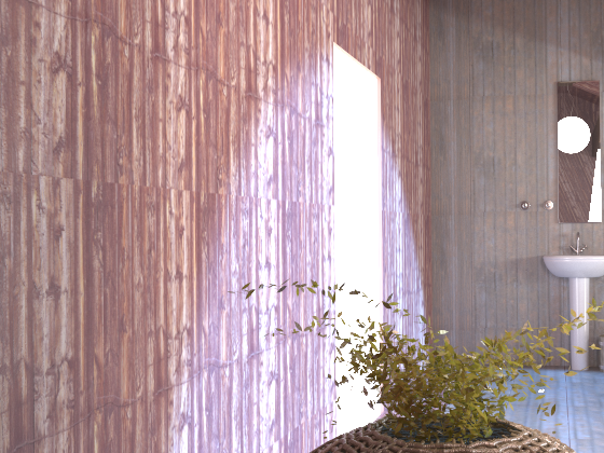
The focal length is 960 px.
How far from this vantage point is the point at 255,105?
3745mm

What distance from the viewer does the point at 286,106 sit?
4147mm

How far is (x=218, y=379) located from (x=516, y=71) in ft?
18.2

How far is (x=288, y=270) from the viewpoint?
4.15 metres

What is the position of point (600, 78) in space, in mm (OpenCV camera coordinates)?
(2513, -1251, 7932)

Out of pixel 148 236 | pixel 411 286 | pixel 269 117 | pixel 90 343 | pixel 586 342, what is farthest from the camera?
pixel 586 342

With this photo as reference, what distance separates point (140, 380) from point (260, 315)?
3.55 ft

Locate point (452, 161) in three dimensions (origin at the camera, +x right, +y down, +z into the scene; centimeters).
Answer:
(131, -57, 826)

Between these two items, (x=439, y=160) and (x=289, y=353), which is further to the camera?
(x=439, y=160)

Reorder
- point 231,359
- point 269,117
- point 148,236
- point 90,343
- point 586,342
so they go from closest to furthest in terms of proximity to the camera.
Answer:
point 90,343, point 148,236, point 231,359, point 269,117, point 586,342

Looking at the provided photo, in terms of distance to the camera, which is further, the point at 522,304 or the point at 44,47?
the point at 522,304

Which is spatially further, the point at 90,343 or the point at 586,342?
the point at 586,342

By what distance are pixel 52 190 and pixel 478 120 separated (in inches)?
249

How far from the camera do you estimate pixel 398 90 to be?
6.80 m

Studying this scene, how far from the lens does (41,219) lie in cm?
225

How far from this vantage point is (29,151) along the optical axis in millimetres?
2202

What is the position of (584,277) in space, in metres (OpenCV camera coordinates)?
(2.31, 0.42, 7.72)

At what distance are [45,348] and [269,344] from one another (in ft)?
5.57

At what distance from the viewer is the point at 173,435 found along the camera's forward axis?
296 centimetres

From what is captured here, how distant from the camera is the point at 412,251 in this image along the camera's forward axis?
7.31 metres

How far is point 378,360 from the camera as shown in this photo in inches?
78.6

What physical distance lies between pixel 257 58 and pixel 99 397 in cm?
171

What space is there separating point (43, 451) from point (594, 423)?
4145mm
